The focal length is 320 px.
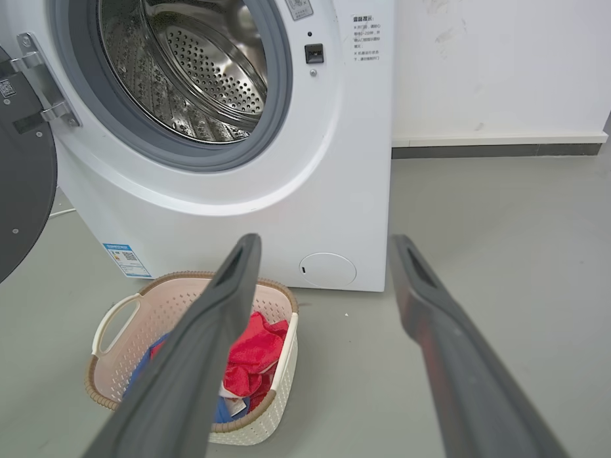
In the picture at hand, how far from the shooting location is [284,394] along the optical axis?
1.601ft

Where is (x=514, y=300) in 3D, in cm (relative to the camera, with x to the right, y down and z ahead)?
(42.7, 14.6, 64.1)

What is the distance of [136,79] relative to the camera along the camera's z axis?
71.5 centimetres

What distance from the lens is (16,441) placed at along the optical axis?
0.561 m

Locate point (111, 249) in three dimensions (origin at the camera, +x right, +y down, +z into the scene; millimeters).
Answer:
(-428, 46, 724)

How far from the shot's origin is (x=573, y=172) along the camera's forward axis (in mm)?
907

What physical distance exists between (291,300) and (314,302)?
0.625 ft

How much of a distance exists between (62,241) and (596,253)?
1.443 metres

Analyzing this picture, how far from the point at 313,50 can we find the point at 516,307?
23.89 inches

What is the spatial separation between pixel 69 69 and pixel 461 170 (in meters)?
0.992

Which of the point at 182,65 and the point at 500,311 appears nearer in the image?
the point at 500,311

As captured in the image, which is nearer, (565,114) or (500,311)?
(500,311)

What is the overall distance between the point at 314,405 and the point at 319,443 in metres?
0.059

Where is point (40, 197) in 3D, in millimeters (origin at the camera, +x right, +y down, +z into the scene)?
(-419, -49, 514)

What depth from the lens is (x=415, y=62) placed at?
34.94 inches

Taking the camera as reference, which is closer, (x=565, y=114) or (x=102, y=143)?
(x=102, y=143)

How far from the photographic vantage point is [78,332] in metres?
0.729

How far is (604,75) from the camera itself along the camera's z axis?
0.818 m

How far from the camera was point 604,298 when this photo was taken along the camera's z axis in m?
0.608

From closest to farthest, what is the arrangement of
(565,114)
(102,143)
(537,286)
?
1. (102,143)
2. (537,286)
3. (565,114)

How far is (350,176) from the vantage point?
48.2 centimetres

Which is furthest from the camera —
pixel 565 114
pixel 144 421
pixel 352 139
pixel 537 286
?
pixel 565 114

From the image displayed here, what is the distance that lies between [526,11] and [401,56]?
12.53 inches
